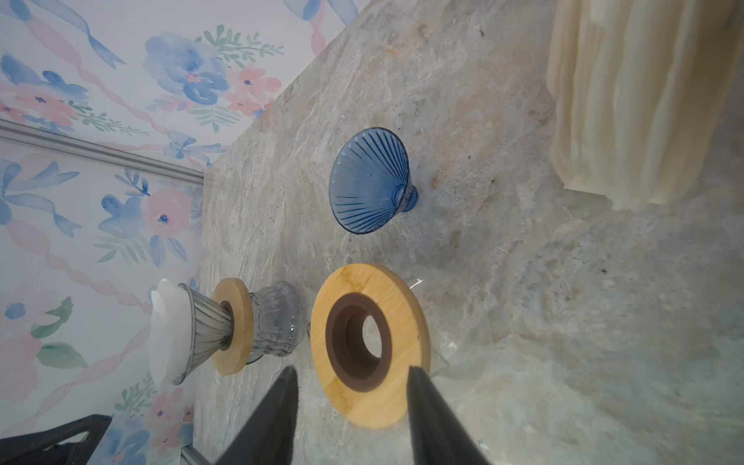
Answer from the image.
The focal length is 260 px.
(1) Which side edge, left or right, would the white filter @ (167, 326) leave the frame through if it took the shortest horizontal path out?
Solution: left
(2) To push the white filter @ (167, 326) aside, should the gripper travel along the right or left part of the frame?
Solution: left
